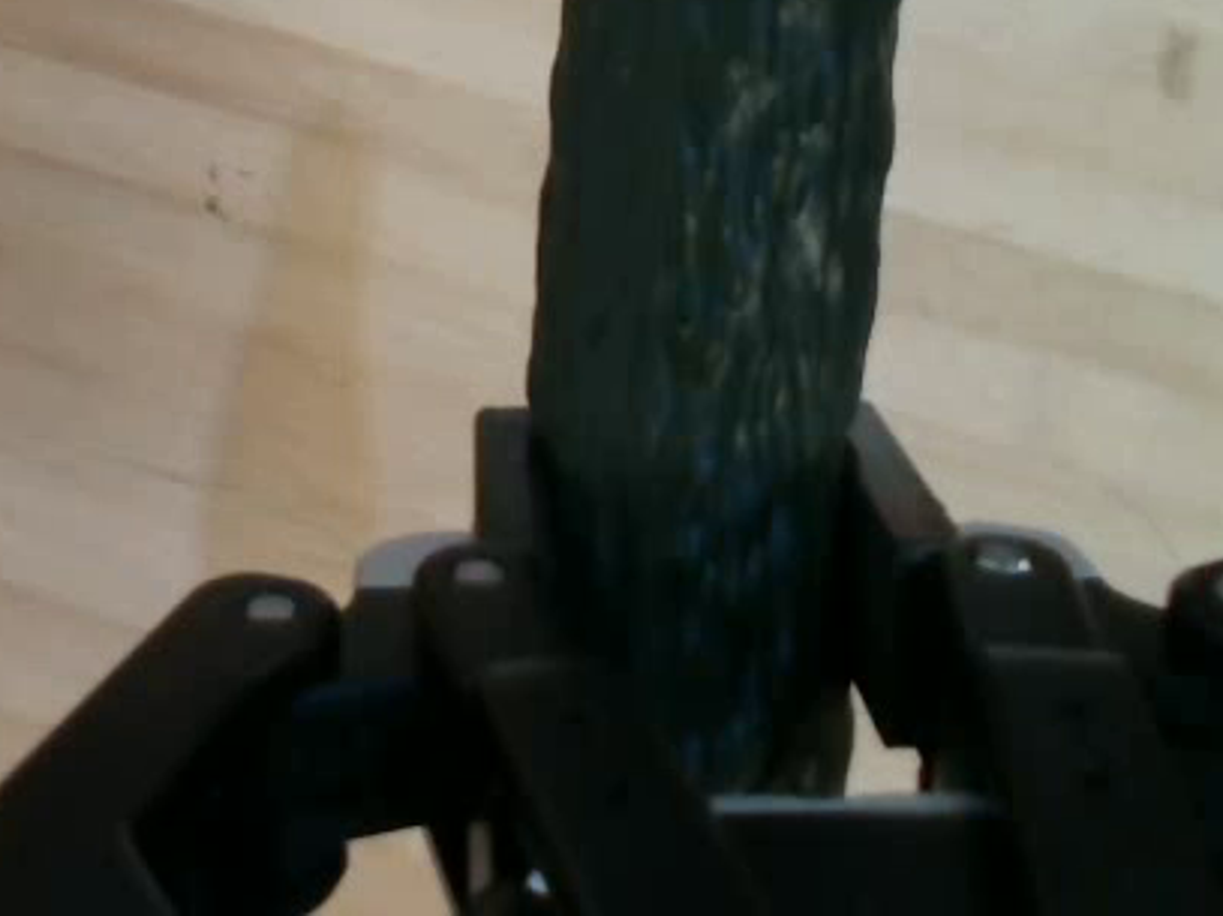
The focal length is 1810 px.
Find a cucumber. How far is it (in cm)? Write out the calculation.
Location: (737, 133)
Edge pixels: (552, 105), (893, 139)
Apparent size = sqrt((893 - 552)^2 + (139 - 105)^2) = 343 px
Actual size: about 3.0 cm
Distance = focal length * actual size / apparent size = 1810 * 3.0 / 343 = 15.8 cm
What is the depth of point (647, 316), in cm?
15.8
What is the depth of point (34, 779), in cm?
11.2
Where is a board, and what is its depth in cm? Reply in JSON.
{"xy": [280, 196], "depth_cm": 42.6}
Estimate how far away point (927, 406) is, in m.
0.410
